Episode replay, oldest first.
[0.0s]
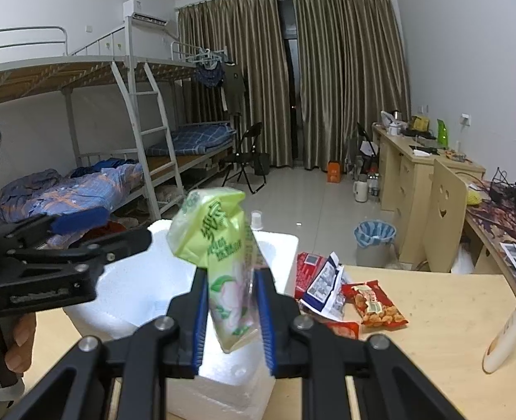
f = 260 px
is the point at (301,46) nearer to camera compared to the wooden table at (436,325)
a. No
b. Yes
a
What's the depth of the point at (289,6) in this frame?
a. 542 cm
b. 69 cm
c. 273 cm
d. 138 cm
c
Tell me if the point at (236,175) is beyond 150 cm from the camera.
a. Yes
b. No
a
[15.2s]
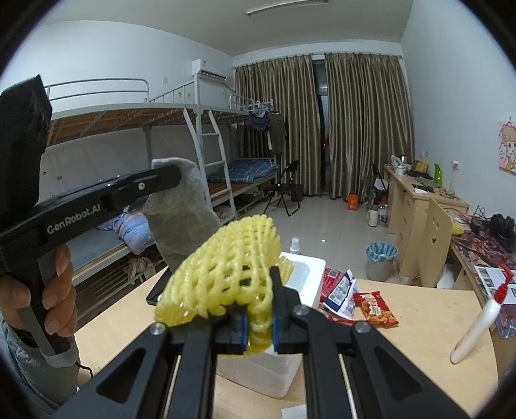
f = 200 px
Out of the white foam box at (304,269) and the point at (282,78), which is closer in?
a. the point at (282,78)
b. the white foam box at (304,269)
b
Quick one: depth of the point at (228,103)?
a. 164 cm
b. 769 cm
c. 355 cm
c
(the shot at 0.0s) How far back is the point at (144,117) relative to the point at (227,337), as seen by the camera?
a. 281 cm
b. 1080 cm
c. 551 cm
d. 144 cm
a
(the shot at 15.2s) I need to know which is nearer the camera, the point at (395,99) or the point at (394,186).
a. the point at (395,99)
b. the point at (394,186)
b
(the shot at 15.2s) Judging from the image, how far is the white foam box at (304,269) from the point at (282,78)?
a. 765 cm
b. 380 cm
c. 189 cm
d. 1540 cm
b
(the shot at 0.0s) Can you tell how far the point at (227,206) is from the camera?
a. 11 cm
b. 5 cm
a
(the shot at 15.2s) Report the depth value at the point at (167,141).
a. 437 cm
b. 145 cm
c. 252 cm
c
